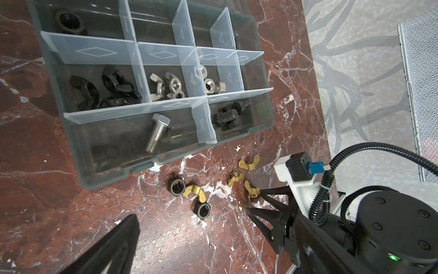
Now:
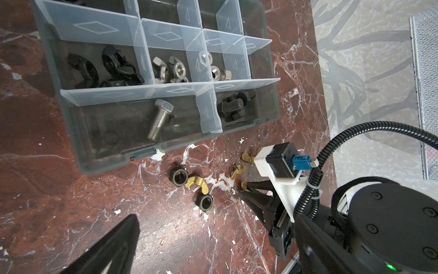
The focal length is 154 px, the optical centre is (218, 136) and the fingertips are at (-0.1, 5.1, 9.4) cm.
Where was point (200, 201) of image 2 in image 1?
[198, 209]
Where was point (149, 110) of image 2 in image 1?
[146, 124]
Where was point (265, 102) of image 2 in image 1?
[259, 111]
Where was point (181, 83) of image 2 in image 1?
[176, 99]
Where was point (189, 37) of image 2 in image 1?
[183, 54]
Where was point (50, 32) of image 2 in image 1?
[54, 58]
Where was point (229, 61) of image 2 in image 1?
[223, 72]
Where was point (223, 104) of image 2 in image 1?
[218, 114]
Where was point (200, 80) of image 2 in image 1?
[195, 93]
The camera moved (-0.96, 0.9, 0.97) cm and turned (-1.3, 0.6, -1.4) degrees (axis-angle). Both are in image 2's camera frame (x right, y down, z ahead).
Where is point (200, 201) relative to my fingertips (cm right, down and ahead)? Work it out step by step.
Match in image 1: (198, 209)
Lens distortion: small
Corrected for the turn = (198, 209) rotated by (1.3, -0.6, 1.4) degrees = (195, 204)
Disparity in x = 195 - 200 = -5 px, too small to triangulate
Depth ~ 23.3 cm
Right of the camera ~ -2.6 cm
Down from the camera ~ 9.2 cm
From the fingertips = (right, down, depth) - fingertips = (-2.6, 9.2, 23.3) - (-0.1, 5.1, 9.4) = (-2.5, 4.1, 13.9) cm
Would closing now pinch that exact spot? no
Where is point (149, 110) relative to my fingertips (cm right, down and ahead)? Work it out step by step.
Match in image 1: (146, 124)
Lens distortion: small
Corrected for the turn = (146, 124) rotated by (1.3, -0.6, 1.4) degrees = (144, 119)
Disparity in y = 119 - 110 = 9 px, too small to triangulate
Depth ~ 20.7 cm
Right of the camera ~ -9.3 cm
Down from the camera ~ -3.2 cm
From the fingertips = (right, down, depth) - fingertips = (-9.3, -3.2, 20.7) - (-0.1, 5.1, 9.4) = (-9.2, -8.3, 11.3) cm
Would closing now pinch that exact spot? no
